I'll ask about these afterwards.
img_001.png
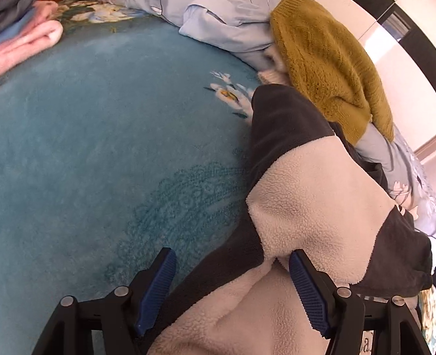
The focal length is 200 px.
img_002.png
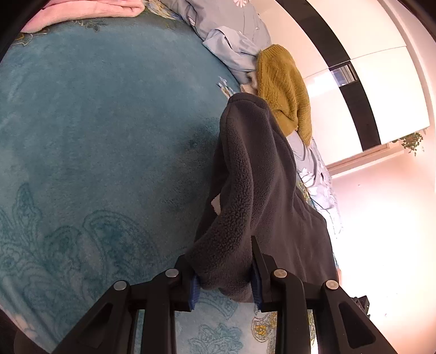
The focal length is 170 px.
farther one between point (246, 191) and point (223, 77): point (223, 77)
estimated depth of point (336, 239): 69 centimetres
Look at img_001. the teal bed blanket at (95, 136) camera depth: 15 centimetres
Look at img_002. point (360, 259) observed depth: 172 centimetres
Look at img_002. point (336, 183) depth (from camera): 300 centimetres
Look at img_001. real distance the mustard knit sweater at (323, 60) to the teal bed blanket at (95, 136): 37 centimetres
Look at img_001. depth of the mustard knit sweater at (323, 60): 29 centimetres
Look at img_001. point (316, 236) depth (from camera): 11 centimetres
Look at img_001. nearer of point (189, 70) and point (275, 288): point (275, 288)
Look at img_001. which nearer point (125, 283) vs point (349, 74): point (125, 283)
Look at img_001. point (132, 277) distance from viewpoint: 10 centimetres
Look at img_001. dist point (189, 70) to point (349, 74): 29 centimetres
